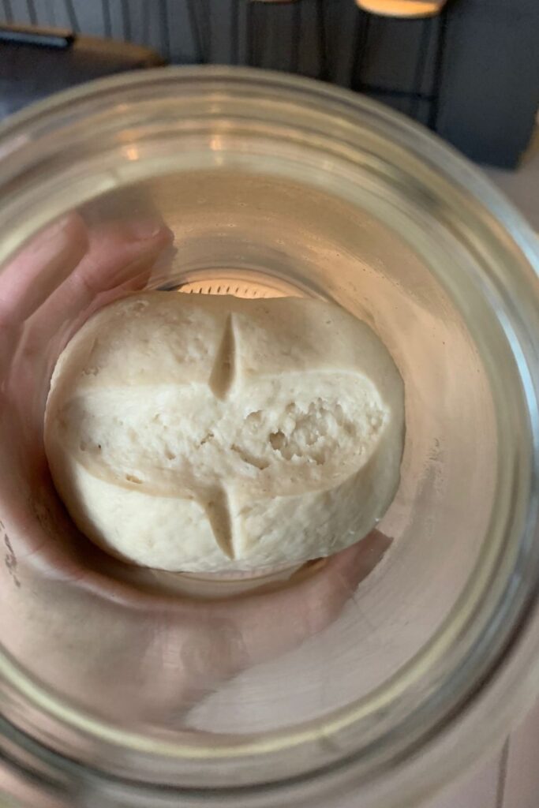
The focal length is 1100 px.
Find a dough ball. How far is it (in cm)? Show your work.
Position in the image: (225, 430)
Edges: (45, 430), (402, 432)
Size in pixels = √((402 - 45)² + (432 - 430)²) = 357 px
True size ≈ 6.3 cm
Depth = focal length × true size / size in pixels = 1100 × 6.3 / 357 = 19.4 cm
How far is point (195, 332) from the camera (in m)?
0.196
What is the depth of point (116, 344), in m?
0.196
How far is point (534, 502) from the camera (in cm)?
19.0
